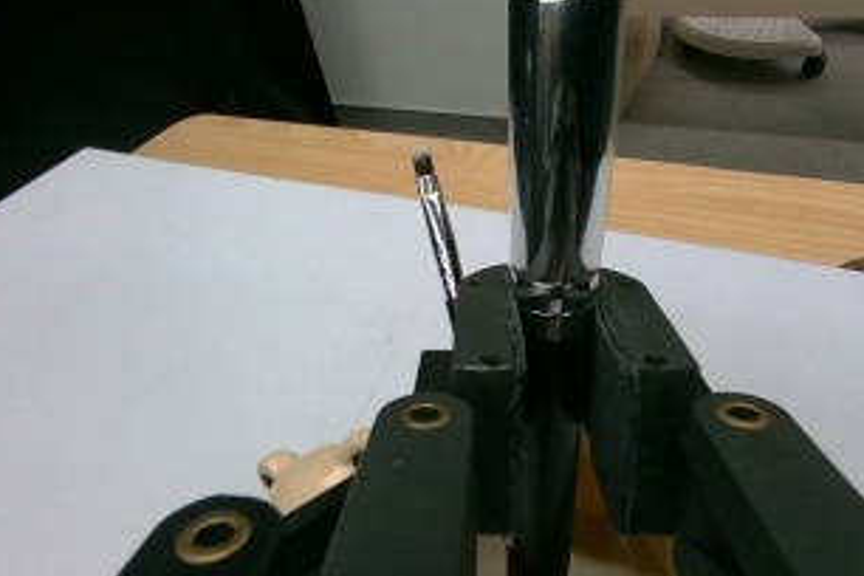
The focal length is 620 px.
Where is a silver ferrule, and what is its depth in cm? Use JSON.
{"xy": [566, 21], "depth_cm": 7.2}
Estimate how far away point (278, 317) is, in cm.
29.6
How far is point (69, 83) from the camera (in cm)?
107.3
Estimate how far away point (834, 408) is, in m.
0.21
